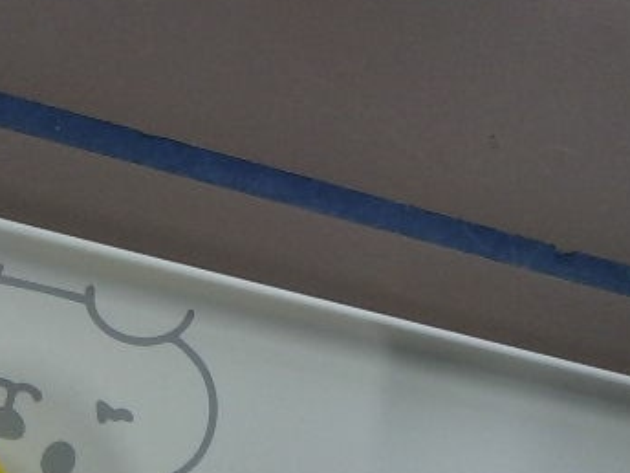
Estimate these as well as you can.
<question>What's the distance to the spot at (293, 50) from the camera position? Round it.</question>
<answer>about 26 centimeters</answer>
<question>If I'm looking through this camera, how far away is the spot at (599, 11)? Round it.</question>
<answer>about 29 centimeters</answer>
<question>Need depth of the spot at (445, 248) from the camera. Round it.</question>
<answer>about 27 centimeters</answer>
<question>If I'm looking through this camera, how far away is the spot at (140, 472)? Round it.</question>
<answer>about 24 centimeters</answer>
